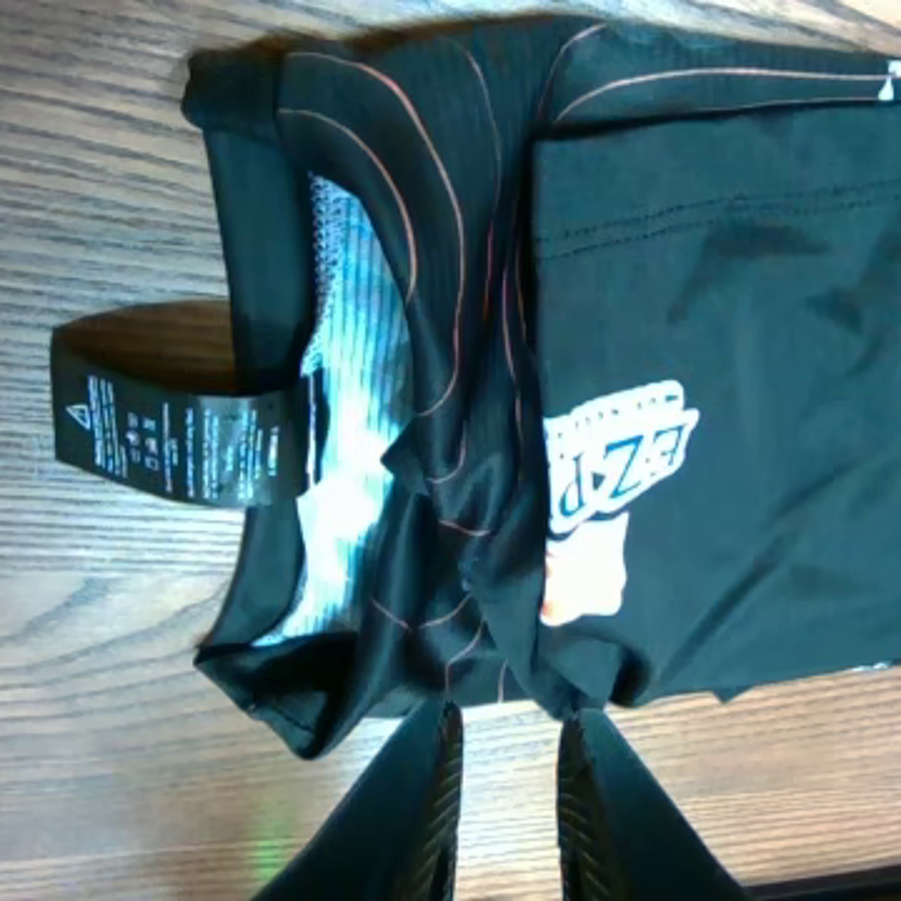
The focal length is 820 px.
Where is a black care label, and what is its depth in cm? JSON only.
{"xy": [203, 449], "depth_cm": 15.7}
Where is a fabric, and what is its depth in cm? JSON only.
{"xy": [854, 404], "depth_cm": 19.9}
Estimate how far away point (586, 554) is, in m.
0.19
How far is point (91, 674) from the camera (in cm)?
20.6
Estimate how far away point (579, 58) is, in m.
0.14
